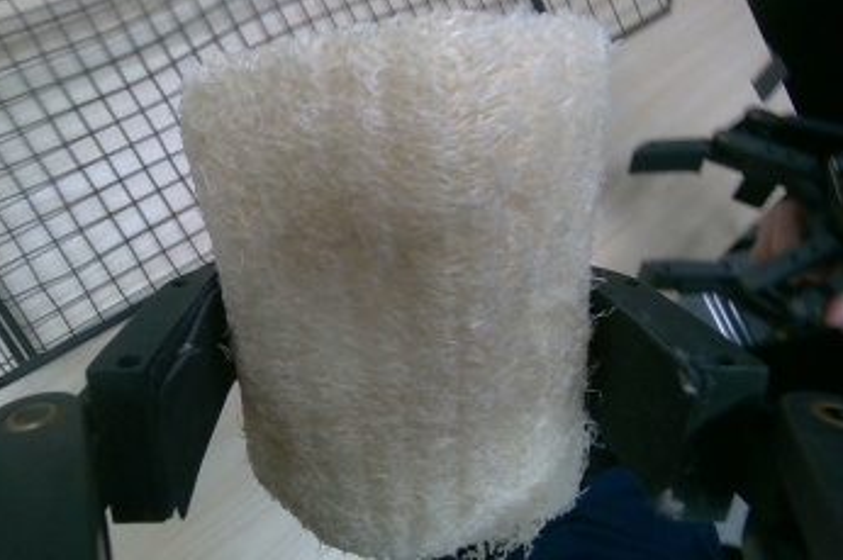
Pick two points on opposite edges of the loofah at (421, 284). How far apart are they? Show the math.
Physical size ≈ 5.3 cm
Endpoints: (222, 284), (588, 284)
Size in pixels = 588 - 222 = 366 px
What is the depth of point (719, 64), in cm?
42.2
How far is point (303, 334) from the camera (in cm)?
7.2
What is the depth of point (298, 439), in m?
0.078
